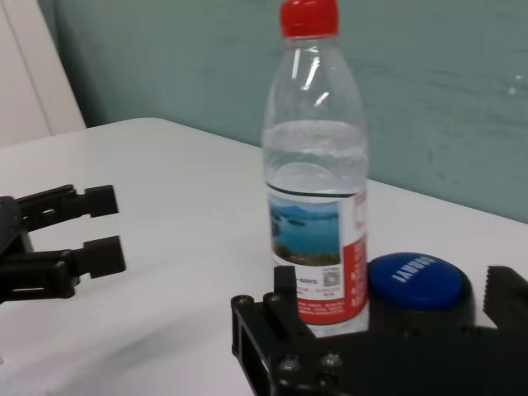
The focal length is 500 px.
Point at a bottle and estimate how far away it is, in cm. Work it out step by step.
Pixel: (318, 190)
Edge pixels: (263, 168), (368, 168)
Size in the image = 368 − 263 = 105 px
Physical size ≈ 6.2 cm
Distance from the camera = focal length × physical size ÷ size in the image = 500 × 6.2 ÷ 105 = 29.5 cm
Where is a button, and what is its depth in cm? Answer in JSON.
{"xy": [419, 280], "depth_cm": 31.8}
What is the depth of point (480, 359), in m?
0.11
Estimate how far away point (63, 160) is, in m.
0.86
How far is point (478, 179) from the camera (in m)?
0.54
